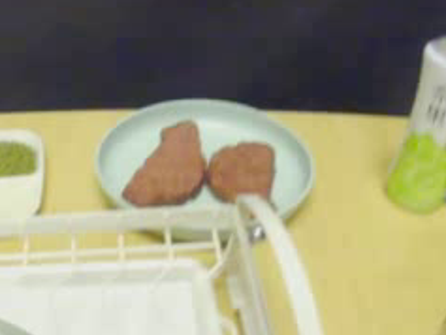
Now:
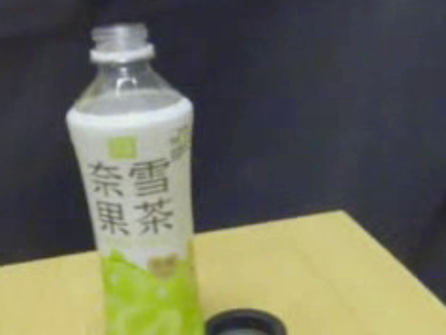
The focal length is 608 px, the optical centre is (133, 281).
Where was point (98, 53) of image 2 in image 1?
out of view
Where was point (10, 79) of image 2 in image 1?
out of view
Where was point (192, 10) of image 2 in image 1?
out of view
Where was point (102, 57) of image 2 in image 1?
out of view
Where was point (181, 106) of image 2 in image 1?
out of view
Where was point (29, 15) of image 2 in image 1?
out of view
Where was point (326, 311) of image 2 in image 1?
out of view
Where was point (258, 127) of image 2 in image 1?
out of view
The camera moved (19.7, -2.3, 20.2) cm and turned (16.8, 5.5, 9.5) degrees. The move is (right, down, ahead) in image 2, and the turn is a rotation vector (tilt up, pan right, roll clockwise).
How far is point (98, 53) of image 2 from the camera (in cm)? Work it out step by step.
Same point in image 1: out of view, so can't triangulate
Depth by eye ≈ 25.7 cm
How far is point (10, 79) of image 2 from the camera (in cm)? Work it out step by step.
Same point in image 1: out of view, so can't triangulate
Depth by eye ≈ 51.0 cm
